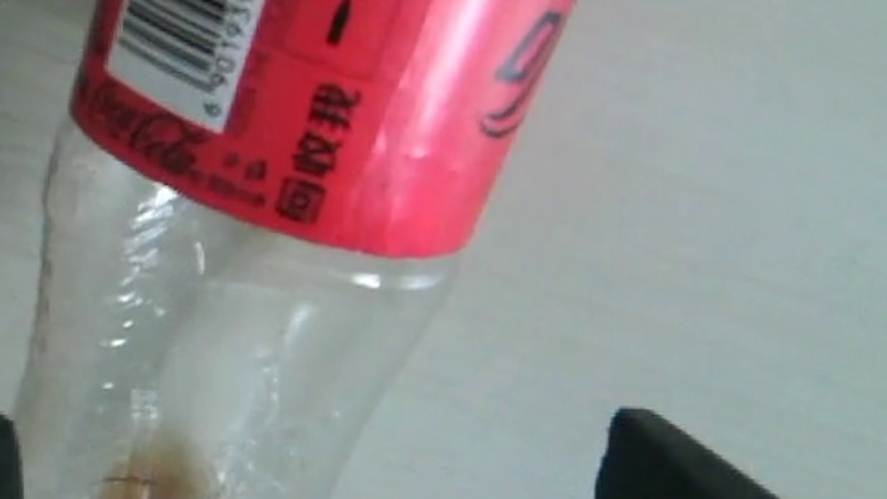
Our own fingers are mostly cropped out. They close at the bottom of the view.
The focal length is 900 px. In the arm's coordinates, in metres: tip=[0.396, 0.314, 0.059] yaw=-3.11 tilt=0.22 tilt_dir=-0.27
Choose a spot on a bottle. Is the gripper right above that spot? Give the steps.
Bottle: pixel (262, 200)
Where the gripper would land: (365, 329)
Gap right in the image ≈ -0.006 m
Gap up in the image ≈ 0.039 m
Image right, in the arm's axes = (cos(yaw), sin(yaw)) = (cos(-3.11), sin(-3.11)) = (-1.000, -0.032)
Image up, in the arm's axes = (-sin(yaw), cos(yaw)) = (0.032, -1.000)
Move = gap right · image right + gap up · image up = -0.006 · (-1.000, -0.032) + 0.039 · (0.032, -1.000) = (0.007, -0.039) m
Goal = tip + move = (0.396, 0.314) + (0.007, -0.039) = (0.403, 0.275) m
Distance to move = √(0.007² + (-0.039)²) = 0.040 m
Lined up (within 0.02 m)? 0.040 ≥ 0.02, so no
